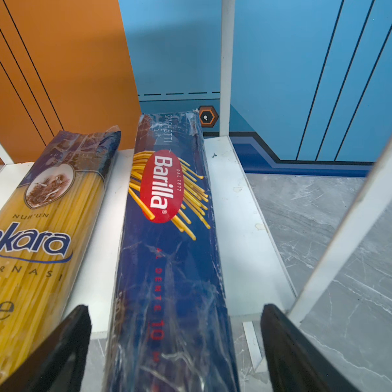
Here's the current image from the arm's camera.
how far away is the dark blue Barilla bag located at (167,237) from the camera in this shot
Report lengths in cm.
About 12.7 cm.
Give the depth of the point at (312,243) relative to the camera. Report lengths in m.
About 0.366 m.
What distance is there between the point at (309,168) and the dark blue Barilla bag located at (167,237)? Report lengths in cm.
About 45.2 cm.
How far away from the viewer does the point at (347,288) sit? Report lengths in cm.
About 31.7 cm.
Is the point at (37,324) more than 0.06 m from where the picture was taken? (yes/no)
Yes.
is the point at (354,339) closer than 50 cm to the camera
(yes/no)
Yes.
